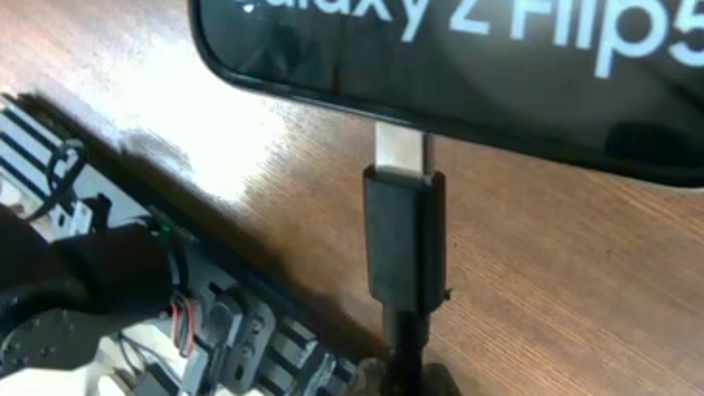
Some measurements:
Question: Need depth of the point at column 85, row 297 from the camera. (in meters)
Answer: 0.345 meters from the camera.

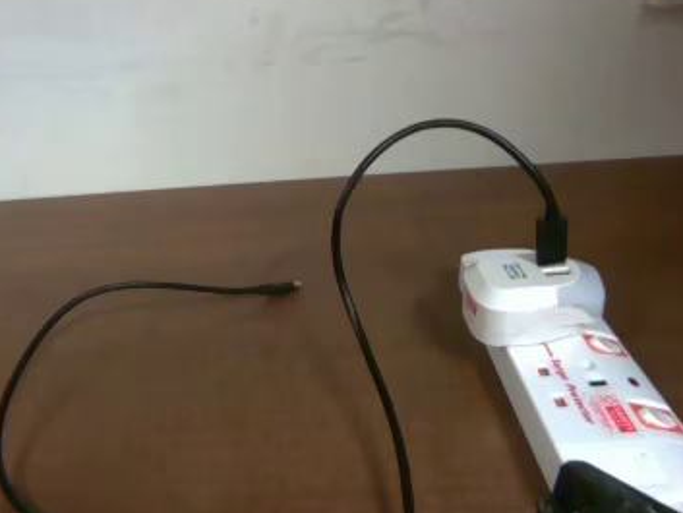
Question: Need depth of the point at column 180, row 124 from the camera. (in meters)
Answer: 0.585 meters from the camera.

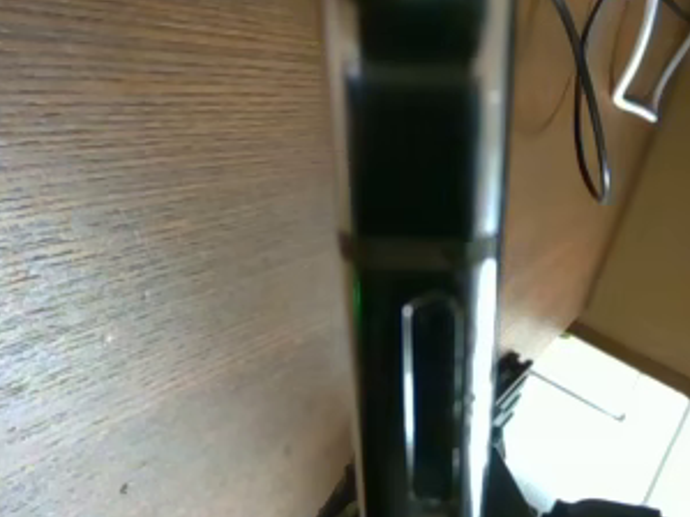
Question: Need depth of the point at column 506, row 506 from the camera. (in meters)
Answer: 0.074 meters from the camera.

